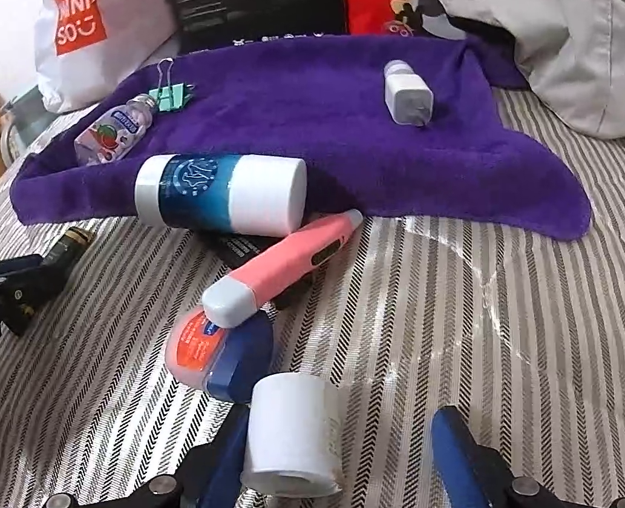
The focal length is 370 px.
Based on this photo, what's the distance between the surface at (566, 469) and the surface at (567, 106)? Reply in plain English.
Straight line: 26.3 centimetres.
The surface at (279, 25) is it farther from camera than the surface at (541, 221)? True or false?
true
Is the surface at (566, 469) nearer to the point the photo was taken from than the surface at (524, 254)? True or false?
true
What distance separates the surface at (567, 106) from the camera? Reply in plain English.
22.7 centimetres from the camera.
